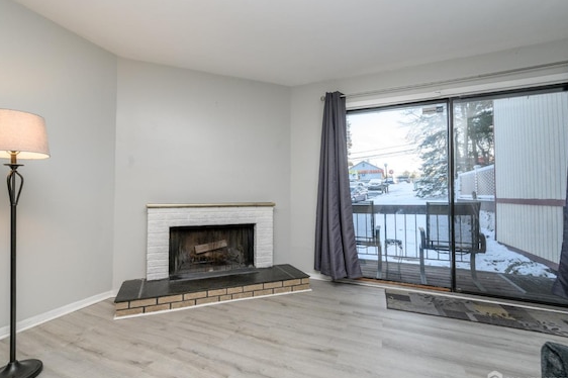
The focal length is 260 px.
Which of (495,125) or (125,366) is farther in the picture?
(495,125)

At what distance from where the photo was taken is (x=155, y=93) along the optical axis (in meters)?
2.88

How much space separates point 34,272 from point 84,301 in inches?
21.6

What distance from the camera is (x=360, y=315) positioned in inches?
95.3

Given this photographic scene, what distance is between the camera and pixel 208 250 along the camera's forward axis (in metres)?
3.14

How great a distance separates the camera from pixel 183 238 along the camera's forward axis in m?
3.00

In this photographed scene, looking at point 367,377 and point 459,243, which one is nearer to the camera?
point 367,377

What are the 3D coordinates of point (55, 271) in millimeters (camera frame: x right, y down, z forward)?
(-2019, 724, 2207)

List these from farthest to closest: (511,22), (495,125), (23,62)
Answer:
(495,125) > (511,22) > (23,62)

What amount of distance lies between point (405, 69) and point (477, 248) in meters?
2.14

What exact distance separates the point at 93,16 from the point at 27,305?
2437 mm

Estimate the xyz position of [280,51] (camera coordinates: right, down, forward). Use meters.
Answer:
(-0.04, -1.43, 2.69)

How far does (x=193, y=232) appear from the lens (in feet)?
10.0

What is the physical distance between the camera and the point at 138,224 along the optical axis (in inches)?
110

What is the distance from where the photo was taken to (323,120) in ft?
11.0

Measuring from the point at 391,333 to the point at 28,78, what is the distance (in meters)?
3.58

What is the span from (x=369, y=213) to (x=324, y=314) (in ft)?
4.77

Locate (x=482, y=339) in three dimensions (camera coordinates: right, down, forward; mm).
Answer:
(1501, 1139, 2081)

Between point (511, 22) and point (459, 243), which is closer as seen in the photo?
point (511, 22)

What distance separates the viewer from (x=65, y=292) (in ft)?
7.48

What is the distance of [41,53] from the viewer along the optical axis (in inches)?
82.8

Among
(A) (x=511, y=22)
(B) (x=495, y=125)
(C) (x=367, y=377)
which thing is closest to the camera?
(C) (x=367, y=377)

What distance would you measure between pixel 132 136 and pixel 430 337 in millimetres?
3348
